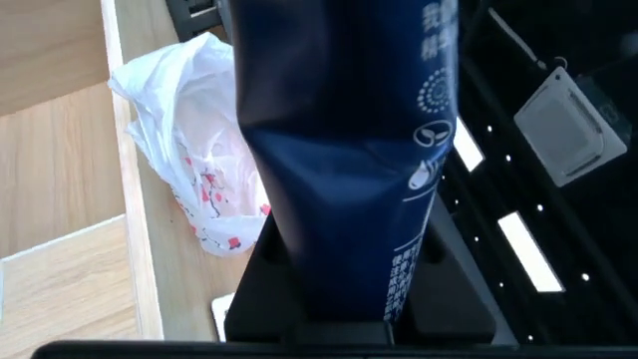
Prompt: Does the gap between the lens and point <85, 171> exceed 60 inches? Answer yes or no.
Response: no

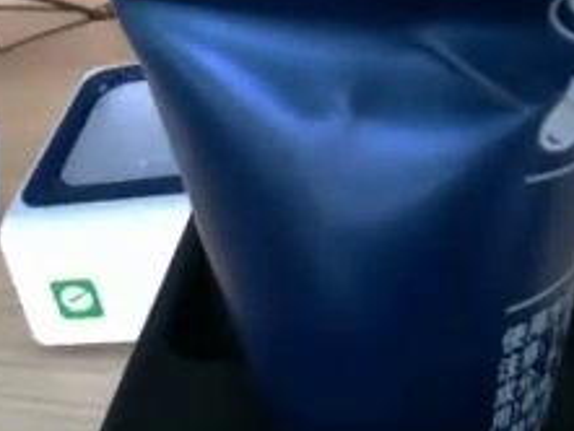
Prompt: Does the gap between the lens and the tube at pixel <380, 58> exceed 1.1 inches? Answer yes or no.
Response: yes

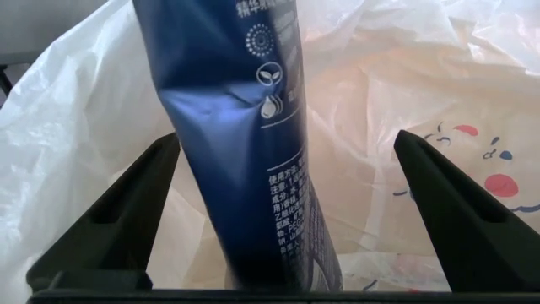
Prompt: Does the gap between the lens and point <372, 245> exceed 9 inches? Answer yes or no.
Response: no

